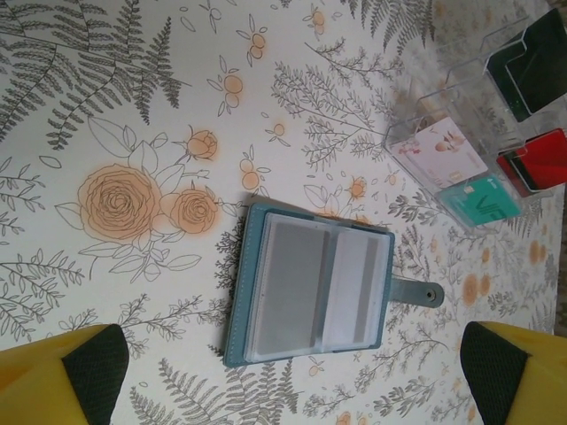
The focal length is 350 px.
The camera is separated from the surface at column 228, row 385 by 22 centimetres.
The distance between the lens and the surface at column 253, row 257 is 22 centimetres.
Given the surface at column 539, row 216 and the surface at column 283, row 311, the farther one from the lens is the surface at column 539, row 216.
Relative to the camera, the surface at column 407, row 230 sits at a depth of 33 centimetres.
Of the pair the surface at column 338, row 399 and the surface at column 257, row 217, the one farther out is the surface at column 338, row 399.
